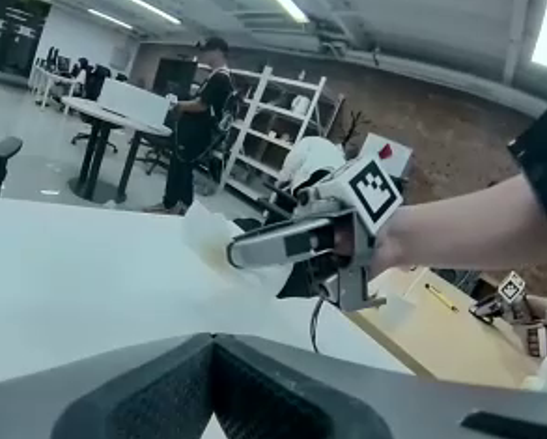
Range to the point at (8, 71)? 11.5 ft.
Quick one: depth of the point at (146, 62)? 14.9 ft.
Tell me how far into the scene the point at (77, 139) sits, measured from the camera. 10.2 ft.
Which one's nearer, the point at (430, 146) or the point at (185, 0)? The point at (430, 146).
